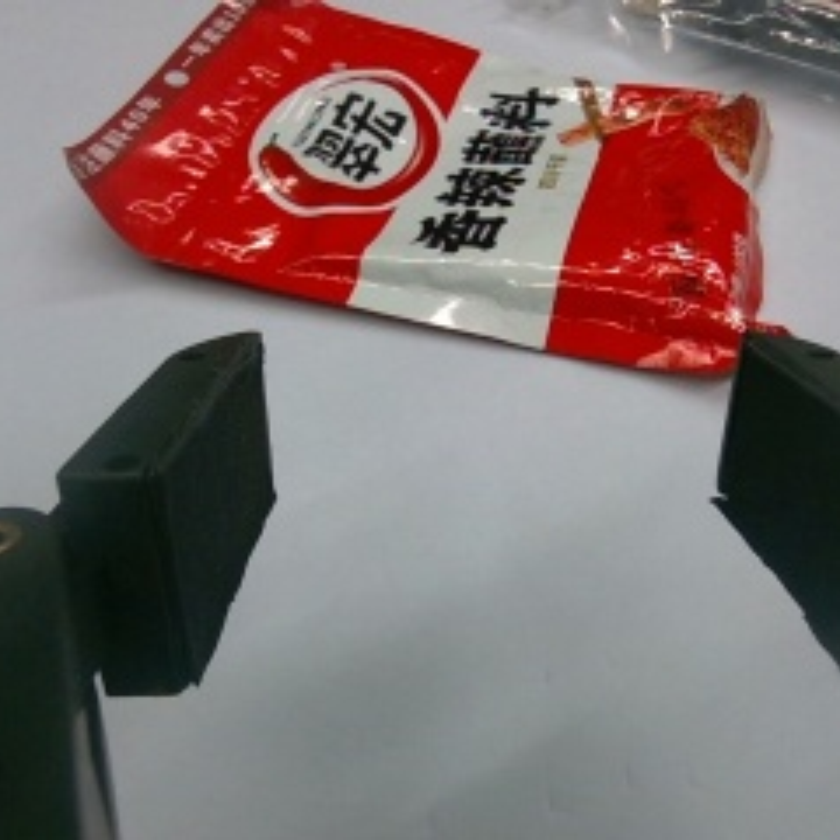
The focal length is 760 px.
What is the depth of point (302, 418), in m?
0.20
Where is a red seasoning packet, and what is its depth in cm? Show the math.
Location: (344, 166)
Edge pixels: (120, 109), (756, 247)
Size in the image = sqrt((756 - 120)^2 + (247 - 109)^2) = 651 px
Real size: about 21.2 cm
Depth = focal length * real size / size in the image = 760 * 21.2 / 651 = 24.7 cm
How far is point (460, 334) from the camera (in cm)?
22.0
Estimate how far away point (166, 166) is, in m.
0.25
